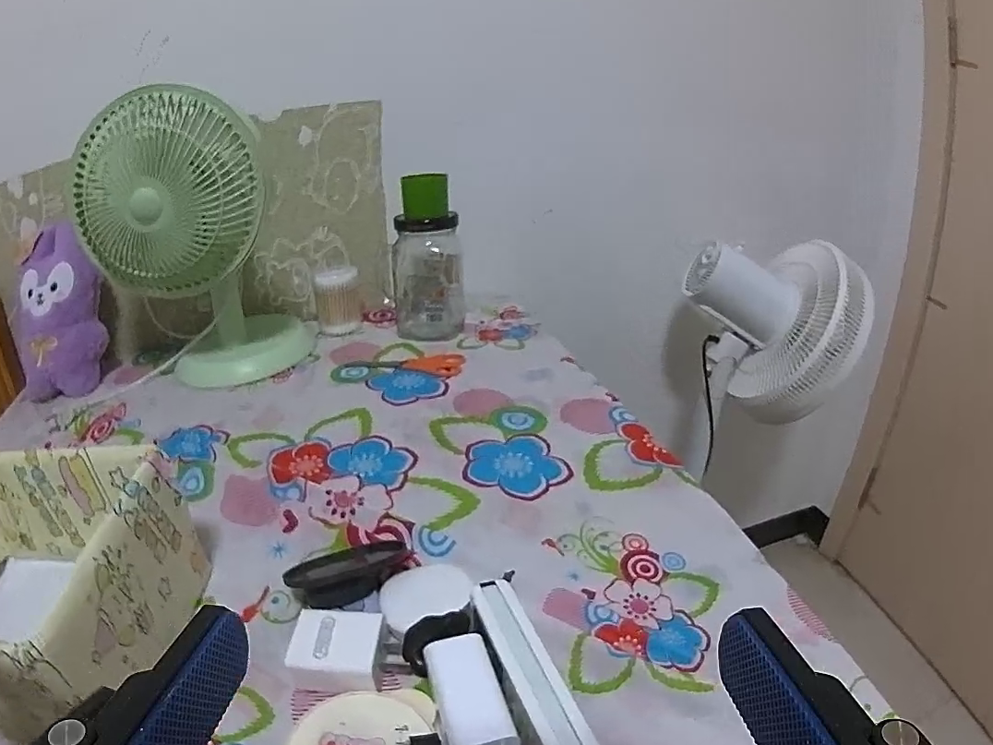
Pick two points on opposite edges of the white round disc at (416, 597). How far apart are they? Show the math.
Actual size ≈ 5.2 cm
Edge pixels: (382, 614), (466, 574)
Size in pixels = √((466 - 382)² + (614 - 574)²) = 93 px
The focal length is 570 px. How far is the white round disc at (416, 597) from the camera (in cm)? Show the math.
Distance = focal length × actual size / size in pixels = 570 × 5.2 / 93 = 31.9 cm
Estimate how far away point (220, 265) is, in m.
0.479
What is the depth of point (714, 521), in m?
0.367
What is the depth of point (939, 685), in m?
0.909
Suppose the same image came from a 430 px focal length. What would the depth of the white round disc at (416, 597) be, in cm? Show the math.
Distance = focal length × actual size / size in pixels = 430 × 5.2 / 93 = 24.0 cm
